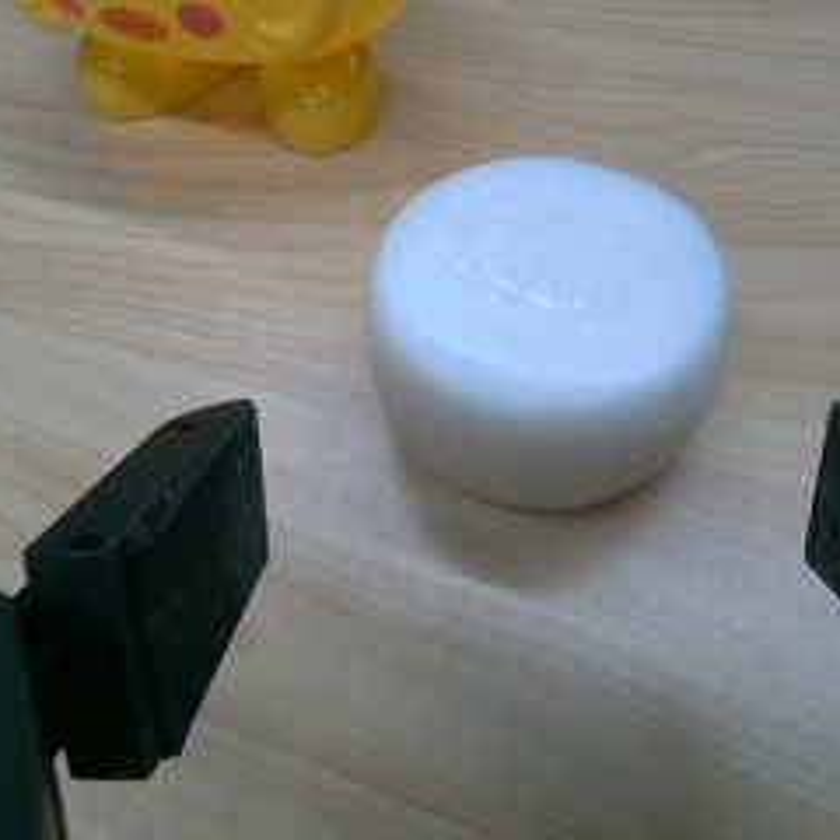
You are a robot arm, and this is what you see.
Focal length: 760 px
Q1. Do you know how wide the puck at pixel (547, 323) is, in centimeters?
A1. Approximately 6.0 centimeters.

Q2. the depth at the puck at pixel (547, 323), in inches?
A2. 4.9 inches or so.

